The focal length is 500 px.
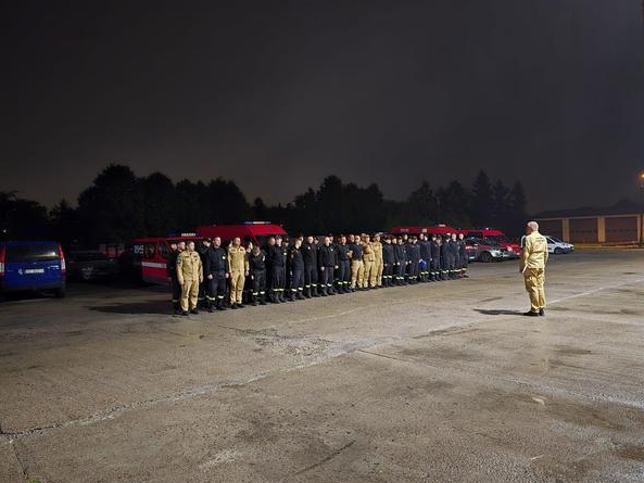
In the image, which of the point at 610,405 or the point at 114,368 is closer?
the point at 610,405

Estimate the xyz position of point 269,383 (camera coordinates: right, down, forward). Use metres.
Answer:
(-0.62, 1.69, 6.01)

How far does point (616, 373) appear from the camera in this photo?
19.7 feet

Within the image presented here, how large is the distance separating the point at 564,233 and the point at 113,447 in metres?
69.7

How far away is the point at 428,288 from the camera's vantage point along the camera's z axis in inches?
634

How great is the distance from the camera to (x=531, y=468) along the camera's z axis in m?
3.71

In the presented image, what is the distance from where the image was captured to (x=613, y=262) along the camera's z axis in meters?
25.6

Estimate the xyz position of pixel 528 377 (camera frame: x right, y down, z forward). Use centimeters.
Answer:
(247, 162, 594)

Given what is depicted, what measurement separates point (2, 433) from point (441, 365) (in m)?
4.88

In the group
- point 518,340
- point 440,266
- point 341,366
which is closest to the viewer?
point 341,366

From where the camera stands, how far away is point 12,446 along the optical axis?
4405 millimetres

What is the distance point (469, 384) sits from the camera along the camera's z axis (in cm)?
571

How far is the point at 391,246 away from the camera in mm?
16803

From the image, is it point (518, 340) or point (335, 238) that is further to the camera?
point (335, 238)

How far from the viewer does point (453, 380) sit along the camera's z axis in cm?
591

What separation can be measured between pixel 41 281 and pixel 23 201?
171 ft

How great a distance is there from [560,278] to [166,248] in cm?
1394

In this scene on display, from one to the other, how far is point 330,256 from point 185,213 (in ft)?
129

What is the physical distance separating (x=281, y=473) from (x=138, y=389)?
9.29 feet

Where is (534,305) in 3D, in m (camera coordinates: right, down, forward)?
(4.33, 1.30, 10.09)

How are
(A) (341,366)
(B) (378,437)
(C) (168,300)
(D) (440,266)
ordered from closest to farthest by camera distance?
(B) (378,437), (A) (341,366), (C) (168,300), (D) (440,266)

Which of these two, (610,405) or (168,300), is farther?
(168,300)

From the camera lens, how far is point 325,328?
944 centimetres
